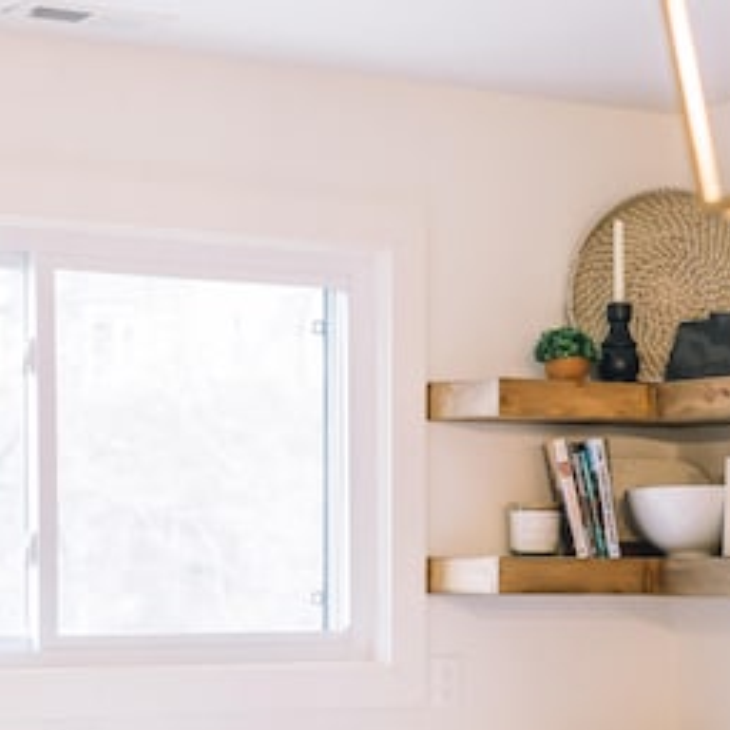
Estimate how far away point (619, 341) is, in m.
4.941
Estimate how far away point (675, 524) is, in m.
4.895
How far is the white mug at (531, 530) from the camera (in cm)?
490.2
